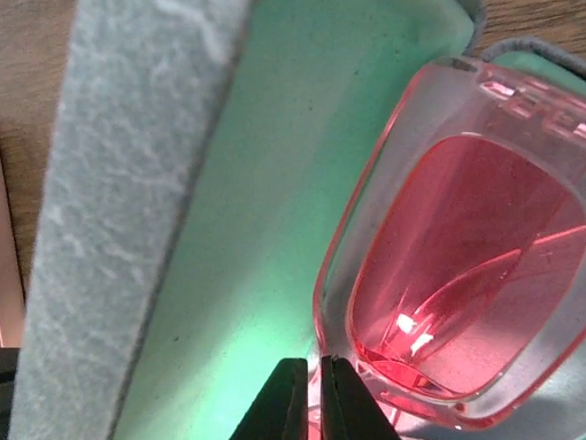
closer one (the spot at (x=171, y=182), the spot at (x=532, y=113)): The spot at (x=171, y=182).
closer: the spot at (x=126, y=145) or the spot at (x=14, y=84): The spot at (x=126, y=145).
closest to lens, the spot at (x=95, y=200) or the spot at (x=498, y=298): The spot at (x=95, y=200).
measured depth of the spot at (x=494, y=232): 9 cm.
